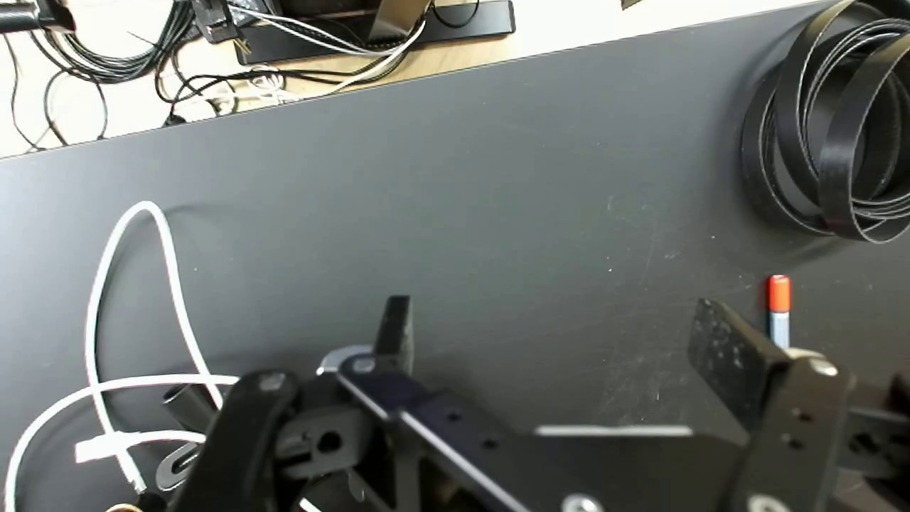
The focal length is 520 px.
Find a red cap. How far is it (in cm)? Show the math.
Pixel: (778, 281)
Endpoints: (779, 274), (779, 311)
Span in the image = 311 − 274 = 37 px
True span ≈ 4.1 cm
Distance = focal length × true span / span in the image = 520 × 4.1 / 37 = 57.6 cm
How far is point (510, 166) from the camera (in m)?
0.479
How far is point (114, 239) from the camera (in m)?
0.408
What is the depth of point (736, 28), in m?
0.509
